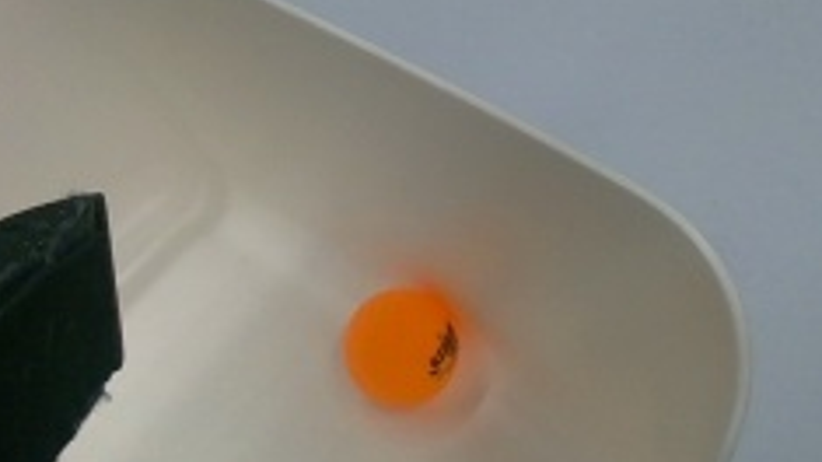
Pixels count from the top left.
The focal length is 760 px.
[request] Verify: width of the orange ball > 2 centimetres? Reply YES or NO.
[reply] YES.
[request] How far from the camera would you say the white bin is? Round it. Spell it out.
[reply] Twenty-seven centimetres.
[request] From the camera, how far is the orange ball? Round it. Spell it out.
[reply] Twenty-six centimetres.
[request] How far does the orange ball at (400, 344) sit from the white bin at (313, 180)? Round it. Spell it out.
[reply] Seven centimetres.
